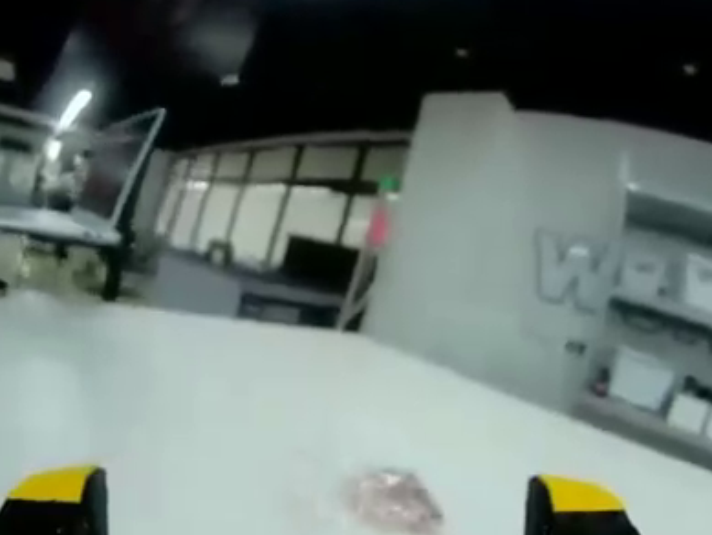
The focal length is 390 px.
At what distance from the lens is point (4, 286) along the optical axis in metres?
0.438

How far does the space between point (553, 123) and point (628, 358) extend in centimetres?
182.9

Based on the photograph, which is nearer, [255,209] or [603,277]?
[603,277]

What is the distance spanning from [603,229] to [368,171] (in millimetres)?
2523

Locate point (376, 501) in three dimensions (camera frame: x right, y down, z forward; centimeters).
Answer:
(2.3, 20.2, 29.4)

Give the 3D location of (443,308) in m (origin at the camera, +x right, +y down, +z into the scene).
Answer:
(0.688, 0.312, 2.955)

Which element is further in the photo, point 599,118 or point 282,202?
point 282,202

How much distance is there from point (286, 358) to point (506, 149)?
2801 millimetres

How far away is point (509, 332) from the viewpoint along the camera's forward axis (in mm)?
2583

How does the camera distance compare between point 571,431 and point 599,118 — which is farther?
point 599,118

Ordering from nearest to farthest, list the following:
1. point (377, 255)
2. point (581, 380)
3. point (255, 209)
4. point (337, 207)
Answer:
point (581, 380)
point (377, 255)
point (337, 207)
point (255, 209)

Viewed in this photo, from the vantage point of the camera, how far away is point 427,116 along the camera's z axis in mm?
3405

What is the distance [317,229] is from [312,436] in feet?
13.202

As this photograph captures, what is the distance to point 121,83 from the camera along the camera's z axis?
62.4 centimetres

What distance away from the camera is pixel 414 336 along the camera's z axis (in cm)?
304.9

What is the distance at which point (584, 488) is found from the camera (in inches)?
3.23

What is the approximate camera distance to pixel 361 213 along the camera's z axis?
4.050m

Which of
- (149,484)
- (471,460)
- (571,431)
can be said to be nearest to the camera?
(149,484)

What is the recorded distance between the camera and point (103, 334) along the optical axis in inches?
18.45

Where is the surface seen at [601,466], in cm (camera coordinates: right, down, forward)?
(44.1, 32.6, 50.8)

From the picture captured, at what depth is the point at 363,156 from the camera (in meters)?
4.197

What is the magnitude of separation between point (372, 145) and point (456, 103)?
1194 mm

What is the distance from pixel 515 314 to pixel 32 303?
271.3 centimetres
